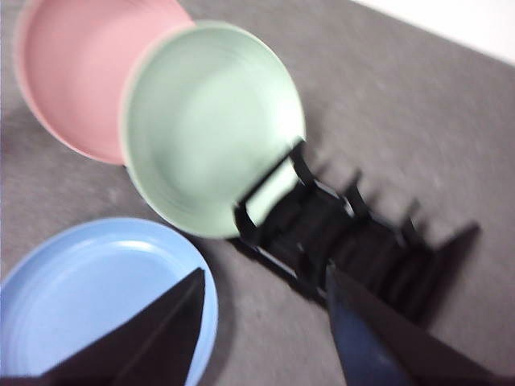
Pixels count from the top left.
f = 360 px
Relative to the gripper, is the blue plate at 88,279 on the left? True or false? True.
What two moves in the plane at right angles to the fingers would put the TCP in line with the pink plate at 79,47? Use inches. Left 7.5 inches and up 2.9 inches.
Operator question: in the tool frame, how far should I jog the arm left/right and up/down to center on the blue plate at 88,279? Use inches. Left 6.6 inches and down 5.2 inches.
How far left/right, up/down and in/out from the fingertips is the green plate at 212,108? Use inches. Left 2.0 inches, up 0.8 inches and forward 10.0 inches.
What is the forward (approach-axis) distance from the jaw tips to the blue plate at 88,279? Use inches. ~7.6 inches.
